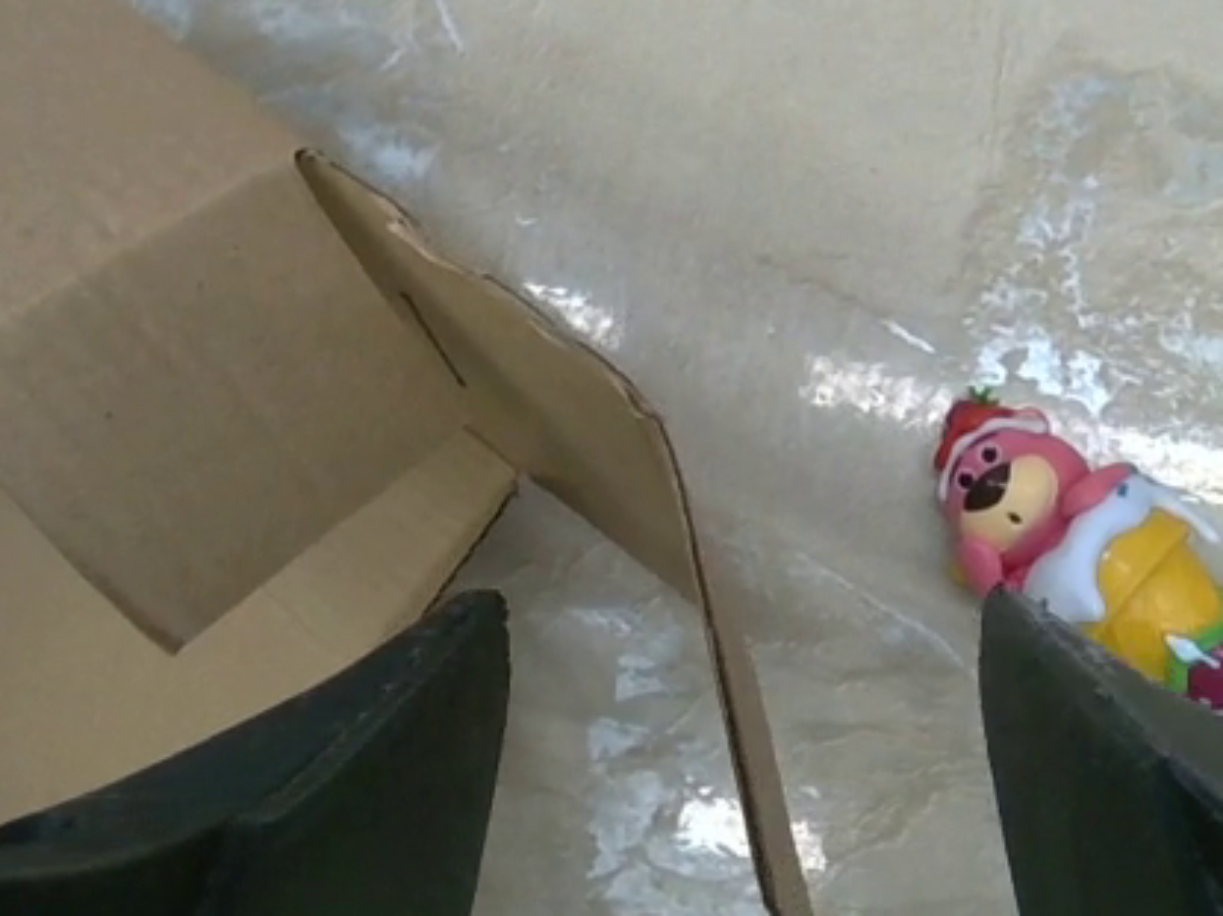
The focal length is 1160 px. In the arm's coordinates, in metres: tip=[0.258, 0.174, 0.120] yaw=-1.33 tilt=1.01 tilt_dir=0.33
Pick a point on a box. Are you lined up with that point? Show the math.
Box: pixel (160, 419)
Going straight down, the gripper lands at: (813, 618)
Error right in the image ≈ -0.061 m
Error up in the image ≈ 0.021 m
Image right, in the arm's axes = (cos(yaw), sin(yaw)) = (cos(-1.33), sin(-1.33)) = (0.238, -0.971)
Image up, in the arm's axes = (-sin(yaw), cos(yaw)) = (0.971, 0.238)
Move = error right × image right + error up × image up = -0.061 × (0.238, -0.971) + 0.021 × (0.971, 0.238) = (0.006, 0.064) m
Goal = tip + move = (0.258, 0.174) + (0.006, 0.064) = (0.264, 0.238) m
Distance to move = √(0.006² + 0.064²) = 0.064 m
Lined up (within 0.02 m)? 0.064 ≥ 0.02, so no
